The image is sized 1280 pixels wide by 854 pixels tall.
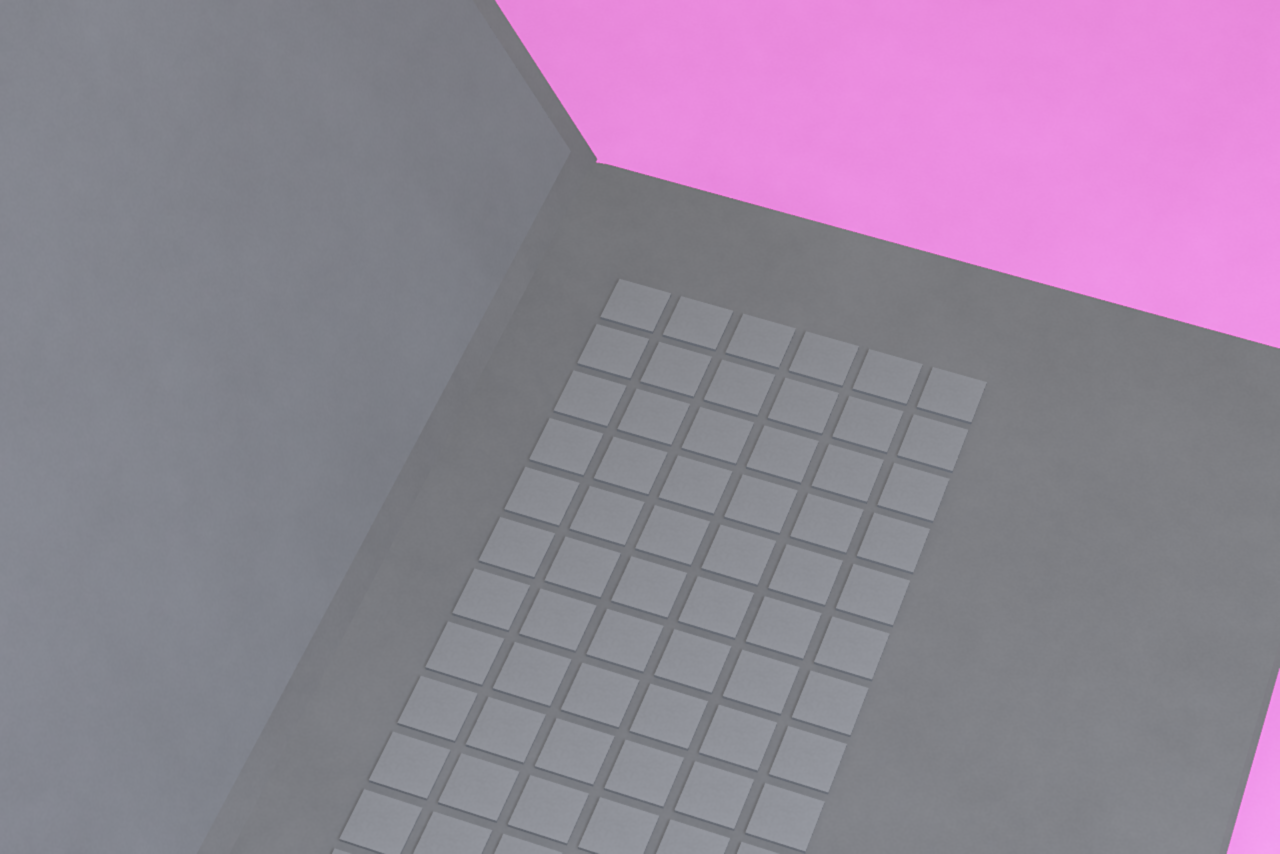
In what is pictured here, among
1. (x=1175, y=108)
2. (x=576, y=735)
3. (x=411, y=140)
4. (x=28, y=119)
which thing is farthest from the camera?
(x=1175, y=108)

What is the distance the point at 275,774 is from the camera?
82.5cm

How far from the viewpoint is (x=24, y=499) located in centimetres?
76.4

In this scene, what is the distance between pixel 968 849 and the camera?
816mm

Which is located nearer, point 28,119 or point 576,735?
point 28,119

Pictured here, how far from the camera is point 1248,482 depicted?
89.6cm

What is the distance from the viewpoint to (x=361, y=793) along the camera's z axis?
822 mm

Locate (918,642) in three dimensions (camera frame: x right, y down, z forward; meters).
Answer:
(0.074, 0.057, 0.858)

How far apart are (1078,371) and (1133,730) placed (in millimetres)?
124

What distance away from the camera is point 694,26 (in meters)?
1.03

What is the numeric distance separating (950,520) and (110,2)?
266 millimetres

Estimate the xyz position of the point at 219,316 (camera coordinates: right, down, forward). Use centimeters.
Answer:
(-10.8, -2.8, 82.7)

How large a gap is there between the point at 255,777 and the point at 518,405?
144 millimetres

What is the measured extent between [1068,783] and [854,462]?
117mm

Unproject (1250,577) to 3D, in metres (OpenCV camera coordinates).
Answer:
(0.165, 0.041, 0.875)

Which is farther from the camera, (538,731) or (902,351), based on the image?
(902,351)

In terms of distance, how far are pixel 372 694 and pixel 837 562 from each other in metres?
0.13

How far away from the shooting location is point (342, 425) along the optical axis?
2.828 feet

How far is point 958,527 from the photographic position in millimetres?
883

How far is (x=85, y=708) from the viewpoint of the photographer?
30.44 inches

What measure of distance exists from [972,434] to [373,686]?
18.6 centimetres

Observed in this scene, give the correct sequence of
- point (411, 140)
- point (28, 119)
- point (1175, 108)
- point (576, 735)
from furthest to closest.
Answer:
point (1175, 108) → point (411, 140) → point (576, 735) → point (28, 119)

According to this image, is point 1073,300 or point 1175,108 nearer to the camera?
point 1073,300
